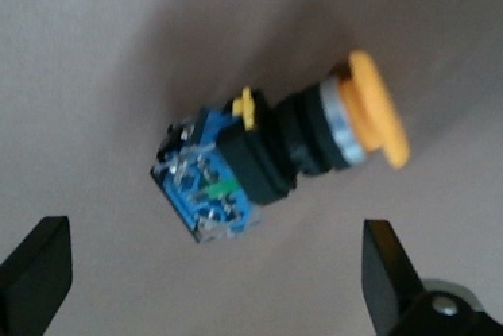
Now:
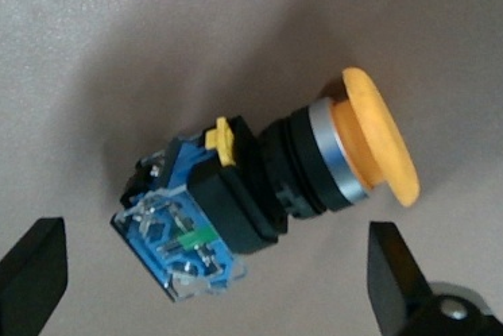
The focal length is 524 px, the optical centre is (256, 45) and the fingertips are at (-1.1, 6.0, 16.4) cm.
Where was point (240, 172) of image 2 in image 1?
[260, 135]
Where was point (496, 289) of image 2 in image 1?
[485, 240]
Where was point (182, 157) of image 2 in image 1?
[210, 121]
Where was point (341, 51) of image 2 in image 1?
[349, 36]
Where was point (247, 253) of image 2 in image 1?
[262, 203]
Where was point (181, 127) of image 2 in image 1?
[211, 94]
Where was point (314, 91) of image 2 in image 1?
[325, 70]
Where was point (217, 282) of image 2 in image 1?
[236, 227]
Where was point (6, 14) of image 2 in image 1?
out of view
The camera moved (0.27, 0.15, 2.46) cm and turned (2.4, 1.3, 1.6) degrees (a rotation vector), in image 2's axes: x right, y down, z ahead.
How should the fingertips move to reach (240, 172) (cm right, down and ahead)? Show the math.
In image 1: (260, 135)
Lens distortion: small
Corrected for the turn = (260, 135) rotated by (-2.4, -1.3, -1.6) degrees = (251, 158)
Parallax in y = 158 − 172 = -14 px
Pixels from centre = 158 − 45 = 113 px
Depth = (focal length × move down − pixels from centre × move ahead) / parallax = (524 × 0.15 − 113 × 2.46) / (-14) = (78.6 − 277.98) / (-14) = -199.38 / (-14) = 14.2 cm
Right of the camera = (x − centre x) × depth / focal length = (240 − 256) × 14.2 / 524 = -0.4 cm
Down from the camera = (y − centre y) × depth / focal length = (172 − 45) × 14.2 / 524 = 3.4 cm
Offset = (right, down, depth) − fingertips = (-0.4, 3.4, 14.2) − (-1.1, 6.0, 16.4) = (0.7, -2.6, -2.2) cm
Would closing now pinch that exact spot? no
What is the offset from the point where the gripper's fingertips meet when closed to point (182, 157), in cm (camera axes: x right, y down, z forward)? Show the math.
In image 1: (210, 121)
Lens distortion: small
Corrected for the turn = (210, 121) rotated by (-2.4, -1.3, -1.6) degrees = (200, 145)
Parallax in x = 200 − 182 = 18 px
Pixels from centre = 200 − 256 = -56 px
Depth = (focal length × move right − pixels from centre × move ahead) / parallax = (524 × 0.27 − (-56) × 2.46) / 18 = (141.48 − (-137.76)) / 18 = 279.24 / 18 = 15.5 cm
Right of the camera = (x − centre x) × depth / focal length = (182 − 256) × 15.5 / 524 = -2.2 cm
Down from the camera = (y − centre y) × depth / focal length = (157 − 45) × 15.5 / 524 = 3.3 cm
Offset = (right, down, depth) − fingertips = (-2.2, 3.3, 15.5) − (-1.1, 6.0, 16.4) = (-1.1, -2.7, -0.9) cm
Would closing now pinch that exact spot? no
